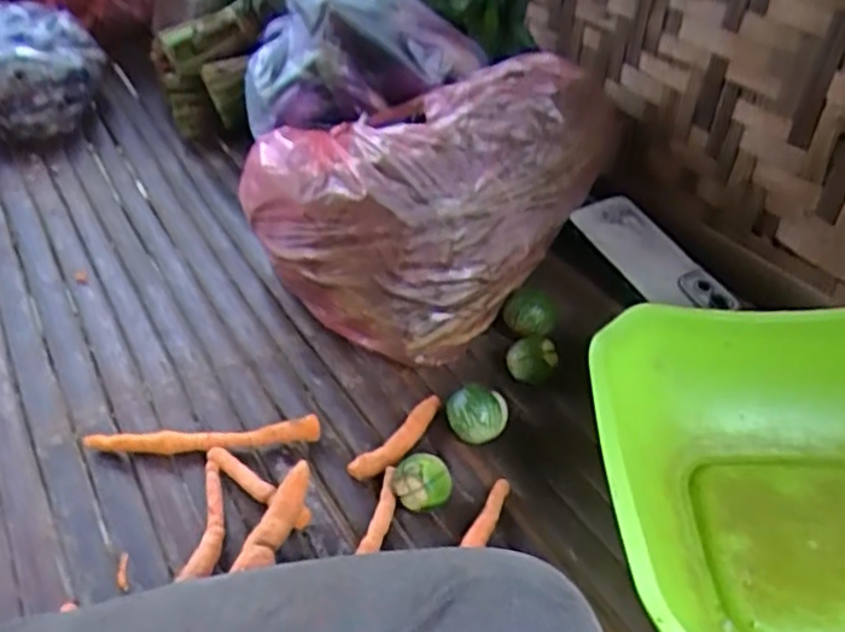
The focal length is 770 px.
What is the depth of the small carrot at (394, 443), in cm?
59.0
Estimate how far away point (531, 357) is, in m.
0.624
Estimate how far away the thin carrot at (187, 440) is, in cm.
58.6
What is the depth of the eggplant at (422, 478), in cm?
53.9
